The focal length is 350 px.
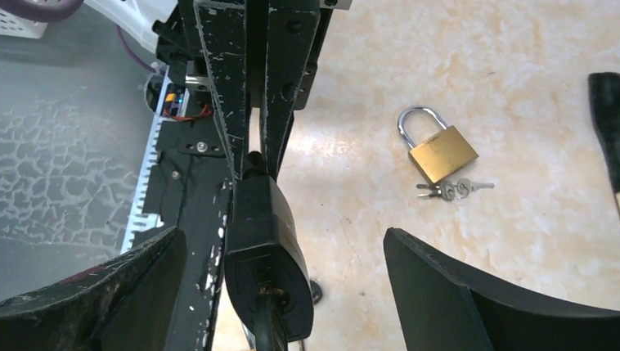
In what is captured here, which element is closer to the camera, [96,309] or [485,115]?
[96,309]

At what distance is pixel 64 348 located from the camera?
6.6cm

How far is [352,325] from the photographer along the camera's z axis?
15.46 inches

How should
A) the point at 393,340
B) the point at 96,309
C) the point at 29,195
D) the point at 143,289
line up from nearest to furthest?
the point at 96,309 < the point at 143,289 < the point at 393,340 < the point at 29,195

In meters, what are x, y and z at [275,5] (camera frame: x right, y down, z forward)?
(-0.014, -0.069, 0.144)

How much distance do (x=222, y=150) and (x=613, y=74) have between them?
0.500 metres

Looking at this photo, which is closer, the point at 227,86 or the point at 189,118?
the point at 227,86

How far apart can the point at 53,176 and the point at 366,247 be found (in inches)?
16.88

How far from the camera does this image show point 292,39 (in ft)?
0.510

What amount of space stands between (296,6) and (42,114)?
521 mm

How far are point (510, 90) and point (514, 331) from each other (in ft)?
1.577

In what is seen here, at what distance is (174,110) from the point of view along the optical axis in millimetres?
487

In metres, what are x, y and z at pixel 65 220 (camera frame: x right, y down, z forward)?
(-0.320, 0.059, 0.447)

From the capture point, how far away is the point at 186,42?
34.9 centimetres

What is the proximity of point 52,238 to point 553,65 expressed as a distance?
0.691 meters

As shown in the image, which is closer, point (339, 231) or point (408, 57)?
point (339, 231)

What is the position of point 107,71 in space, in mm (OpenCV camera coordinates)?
(-300, -154, 514)

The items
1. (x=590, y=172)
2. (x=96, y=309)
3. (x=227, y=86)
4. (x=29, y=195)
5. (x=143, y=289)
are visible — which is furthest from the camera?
(x=29, y=195)

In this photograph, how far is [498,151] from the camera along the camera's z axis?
44.4cm

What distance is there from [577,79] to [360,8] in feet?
0.992

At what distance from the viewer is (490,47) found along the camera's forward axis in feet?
1.607

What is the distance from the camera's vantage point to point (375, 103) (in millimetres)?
476

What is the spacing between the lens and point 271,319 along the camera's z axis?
0.361 ft
